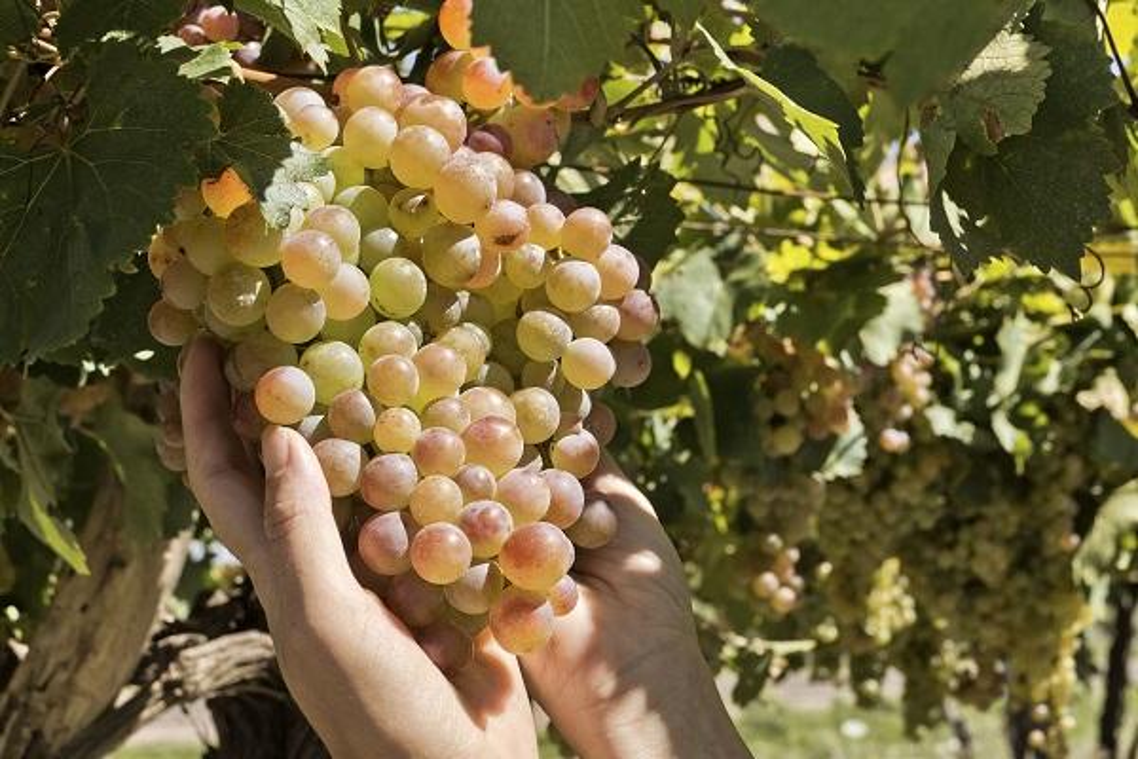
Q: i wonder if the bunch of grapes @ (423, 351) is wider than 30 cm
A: No
